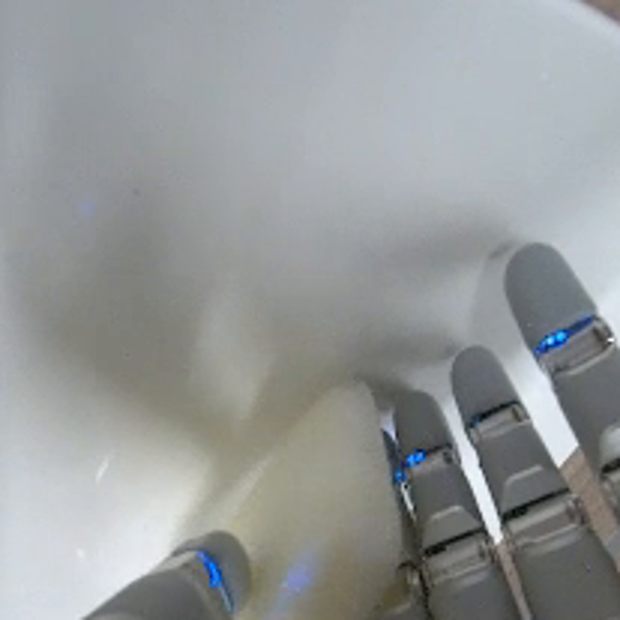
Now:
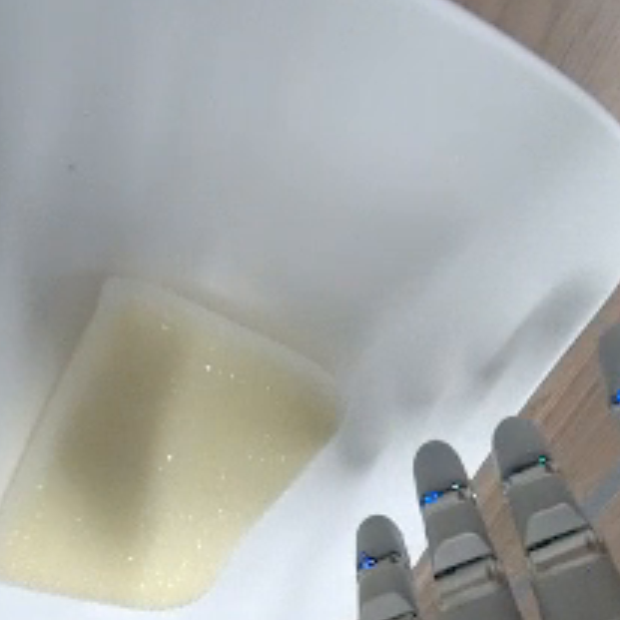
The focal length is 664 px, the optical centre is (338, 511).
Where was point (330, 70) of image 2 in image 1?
[425, 76]
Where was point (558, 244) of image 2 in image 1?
out of view
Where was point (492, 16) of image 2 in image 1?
[604, 3]
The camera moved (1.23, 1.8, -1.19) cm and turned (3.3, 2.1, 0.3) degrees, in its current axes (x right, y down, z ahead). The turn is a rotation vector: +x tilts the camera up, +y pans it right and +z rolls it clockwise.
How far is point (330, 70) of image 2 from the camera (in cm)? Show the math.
Same point in image 1: (425, 76)
Lens distortion: small, but non-square pixels can throw off triangulation
Depth by eye ≈ 13.6 cm
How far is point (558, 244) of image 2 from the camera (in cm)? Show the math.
Same point in image 1: out of view, so can't triangulate
Depth by eye ≈ 17.4 cm
